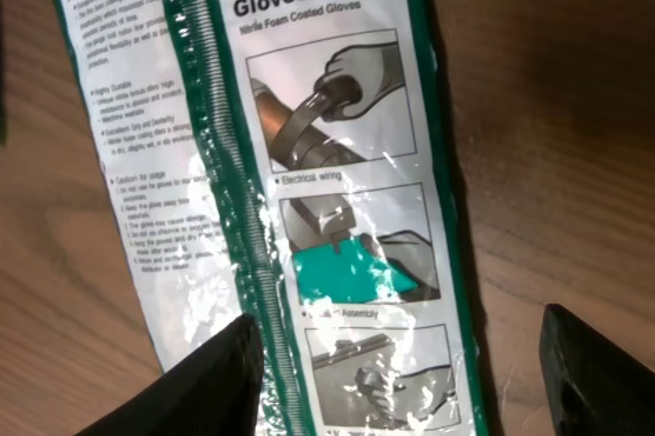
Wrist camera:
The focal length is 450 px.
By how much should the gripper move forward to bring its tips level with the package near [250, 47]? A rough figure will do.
Approximately 8 cm.
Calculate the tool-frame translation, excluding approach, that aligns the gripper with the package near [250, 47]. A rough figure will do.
Left: 5 cm; up: 5 cm.
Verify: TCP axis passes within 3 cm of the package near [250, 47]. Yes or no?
No.
